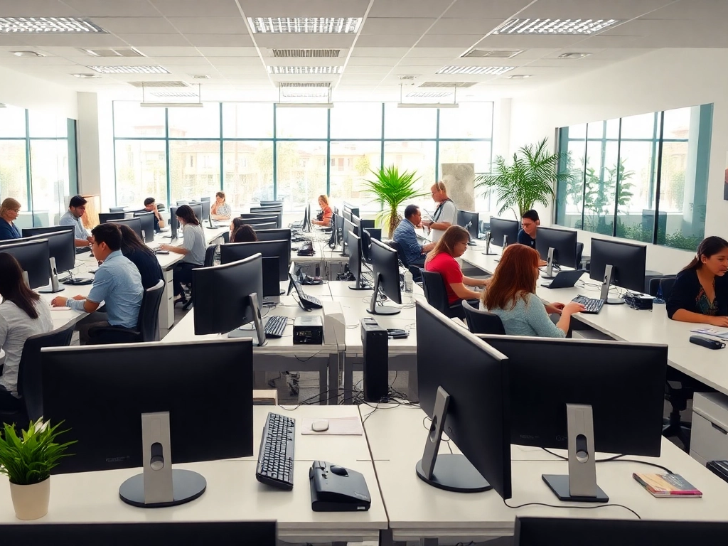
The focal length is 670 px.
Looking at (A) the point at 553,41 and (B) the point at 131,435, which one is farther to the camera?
(A) the point at 553,41

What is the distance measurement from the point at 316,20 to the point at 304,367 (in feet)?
11.7

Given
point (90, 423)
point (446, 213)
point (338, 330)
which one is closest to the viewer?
point (90, 423)

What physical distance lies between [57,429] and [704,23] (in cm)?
579

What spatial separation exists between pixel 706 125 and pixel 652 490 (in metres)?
6.28

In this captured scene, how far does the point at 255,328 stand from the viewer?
156 inches

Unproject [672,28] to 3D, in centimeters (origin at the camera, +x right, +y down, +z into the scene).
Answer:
(266, -211, 597)

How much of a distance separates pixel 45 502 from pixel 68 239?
4.33 meters

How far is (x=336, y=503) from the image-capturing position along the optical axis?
1.97m

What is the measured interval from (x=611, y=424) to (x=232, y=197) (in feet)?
41.4

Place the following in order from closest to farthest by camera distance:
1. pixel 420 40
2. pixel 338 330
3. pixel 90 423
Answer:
1. pixel 90 423
2. pixel 338 330
3. pixel 420 40

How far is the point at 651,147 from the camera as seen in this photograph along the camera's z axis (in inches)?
330

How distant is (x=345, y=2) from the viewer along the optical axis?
5.08 m

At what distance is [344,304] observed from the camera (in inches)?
198

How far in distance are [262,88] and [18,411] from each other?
28.4ft

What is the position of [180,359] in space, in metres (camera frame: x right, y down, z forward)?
(-0.55, 0.26, 1.97)

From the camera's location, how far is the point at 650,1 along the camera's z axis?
16.8 feet

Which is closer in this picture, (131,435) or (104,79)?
(131,435)

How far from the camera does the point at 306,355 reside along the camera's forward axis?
12.5ft

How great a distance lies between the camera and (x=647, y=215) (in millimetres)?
8463

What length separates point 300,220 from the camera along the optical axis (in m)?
13.5

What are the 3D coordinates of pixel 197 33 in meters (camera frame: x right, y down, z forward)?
(-1.56, -2.25, 6.21)
